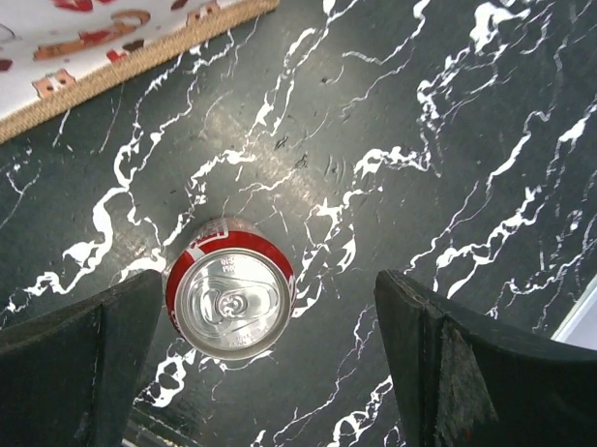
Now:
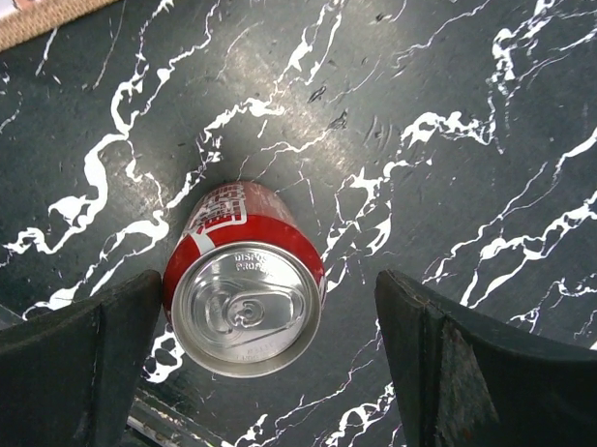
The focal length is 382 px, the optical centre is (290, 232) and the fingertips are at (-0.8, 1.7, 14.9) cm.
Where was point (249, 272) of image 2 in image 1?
[232, 272]
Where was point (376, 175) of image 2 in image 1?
[338, 203]
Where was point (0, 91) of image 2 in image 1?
[24, 161]
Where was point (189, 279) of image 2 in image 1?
[186, 282]
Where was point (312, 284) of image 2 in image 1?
[283, 281]
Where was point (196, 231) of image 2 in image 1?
[191, 247]
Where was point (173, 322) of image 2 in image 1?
[177, 319]
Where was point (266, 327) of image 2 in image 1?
[249, 316]
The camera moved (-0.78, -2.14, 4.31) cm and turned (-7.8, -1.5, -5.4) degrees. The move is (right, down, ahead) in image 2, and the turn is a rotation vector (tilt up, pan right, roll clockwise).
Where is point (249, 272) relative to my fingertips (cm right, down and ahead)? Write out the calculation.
Match in image 1: (232, 272)
Lens distortion: small
Without the rotation = (232, 272) rotated by (7.8, 1.5, 5.4) degrees = (241, 215)
Disparity in y = 215 - 272 = -57 px
Pixels from centre = 215 - 232 = -17 px
Depth = (focal length * move down - pixels from centre * move ahead) / disparity = (382 * (-2.14) - (-17) * 4.31) / (-57) = (-817.48 - (-73.27)) / (-57) = -744.21 / (-57) = 13.1 cm
Right of the camera = (x - centre x) * depth / focal length = (249 - 290) * 13.1 / 382 = -1.4 cm
Down from the camera = (y - centre y) * depth / focal length = (272 - 232) * 13.1 / 382 = 1.4 cm
Offset = (right, down, depth) - fingertips = (-1.4, 1.4, 13.1) - (-0.8, 1.7, 14.9) = (-0.6, -0.3, -1.8) cm
Between the fingers? maybe
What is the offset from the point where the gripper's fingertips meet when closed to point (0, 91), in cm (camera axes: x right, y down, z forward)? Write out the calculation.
Match in image 1: (24, 161)
Lens distortion: small
Without the rotation = (24, 161) rotated by (7.8, 1.5, 5.4) degrees = (39, 82)
Disparity in x = 39 - 0 = 39 px
Pixels from centre = 39 - 290 = -251 px
Depth = (focal length * move right - pixels from centre * move ahead) / disparity = (382 * (-0.78) - (-251) * 4.31) / 39 = (-297.96 - (-1081.81)) / 39 = 783.85 / 39 = 20.1 cm
Right of the camera ≈ -15.5 cm
Down from the camera ≈ -7.6 cm
Offset = (right, down, depth) - fingertips = (-15.5, -7.6, 20.1) - (-0.8, 1.7, 14.9) = (-14.7, -9.3, 5.2) cm
Between the fingers? no
